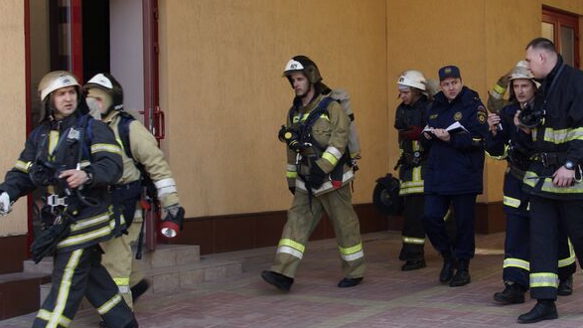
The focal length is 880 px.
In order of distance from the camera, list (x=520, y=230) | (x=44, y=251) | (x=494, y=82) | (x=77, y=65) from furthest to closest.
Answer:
(x=494, y=82)
(x=77, y=65)
(x=520, y=230)
(x=44, y=251)

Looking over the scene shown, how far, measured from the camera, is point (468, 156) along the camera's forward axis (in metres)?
7.88

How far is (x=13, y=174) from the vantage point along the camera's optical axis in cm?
593

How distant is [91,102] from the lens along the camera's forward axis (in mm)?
6549

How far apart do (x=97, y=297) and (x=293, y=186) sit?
2.57m

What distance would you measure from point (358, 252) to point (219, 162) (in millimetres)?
2336

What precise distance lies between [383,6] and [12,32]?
623 cm

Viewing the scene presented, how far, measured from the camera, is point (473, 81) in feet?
38.5

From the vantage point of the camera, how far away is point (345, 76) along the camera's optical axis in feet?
38.3

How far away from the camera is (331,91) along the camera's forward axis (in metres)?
8.05

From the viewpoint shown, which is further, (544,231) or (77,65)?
(77,65)

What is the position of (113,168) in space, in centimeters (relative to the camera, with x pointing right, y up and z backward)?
(-117, -3, -580)

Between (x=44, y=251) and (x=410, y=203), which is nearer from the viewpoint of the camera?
(x=44, y=251)

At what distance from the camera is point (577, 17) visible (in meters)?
14.4

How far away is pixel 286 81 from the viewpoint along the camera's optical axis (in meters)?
10.7

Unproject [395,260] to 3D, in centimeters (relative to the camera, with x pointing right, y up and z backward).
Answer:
(116, -107, -975)

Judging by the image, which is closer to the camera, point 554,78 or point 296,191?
point 554,78

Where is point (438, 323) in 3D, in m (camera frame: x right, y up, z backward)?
(1.07, -1.16, -6.40)

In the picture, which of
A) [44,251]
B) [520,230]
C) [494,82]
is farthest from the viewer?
[494,82]

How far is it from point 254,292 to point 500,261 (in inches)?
114

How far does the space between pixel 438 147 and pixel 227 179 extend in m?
2.80

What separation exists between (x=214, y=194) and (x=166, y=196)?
3.54m

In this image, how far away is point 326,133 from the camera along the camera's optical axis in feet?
25.6
